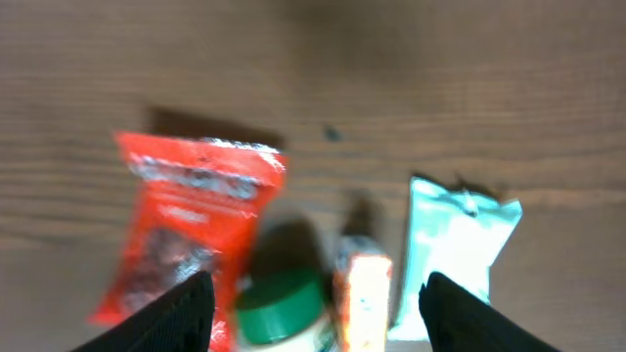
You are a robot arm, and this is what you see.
Please say whether the mint wipes pack lies to the right of the robot's hand. (Y/N) Y
Report the distance the mint wipes pack lies ahead of the fingertips along the gripper's heading. (Unit: metres) Roughly is fine. approx. 0.13 m
What's the fingertip-to-target distance if the target is the red bag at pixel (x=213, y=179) (metres)? Roughly is fine. approx. 0.15 m
